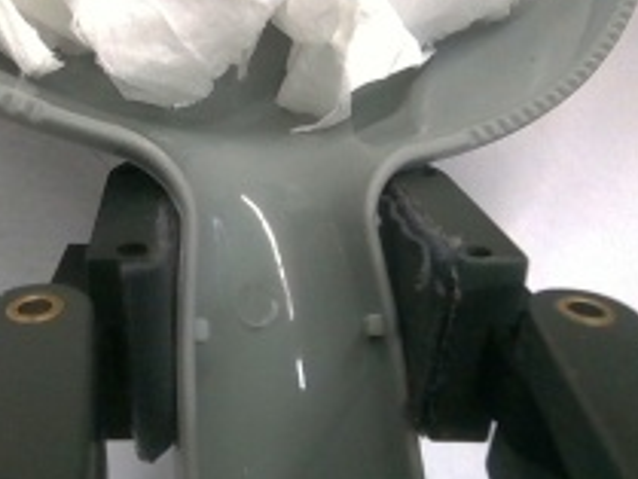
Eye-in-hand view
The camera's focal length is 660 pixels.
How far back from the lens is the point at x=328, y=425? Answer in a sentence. That's 8.7cm.
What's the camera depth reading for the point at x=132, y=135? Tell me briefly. Roughly 9.3cm from the viewpoint.
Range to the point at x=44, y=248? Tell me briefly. About 13.7cm.
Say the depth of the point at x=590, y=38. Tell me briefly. Depth: 12.5cm.
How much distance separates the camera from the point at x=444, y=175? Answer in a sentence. Its depth is about 10.9cm.
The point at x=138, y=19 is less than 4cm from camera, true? No.
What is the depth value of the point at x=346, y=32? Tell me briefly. 10.7cm from the camera.
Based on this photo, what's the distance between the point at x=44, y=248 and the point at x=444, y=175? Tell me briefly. Best guess: 8.4cm.
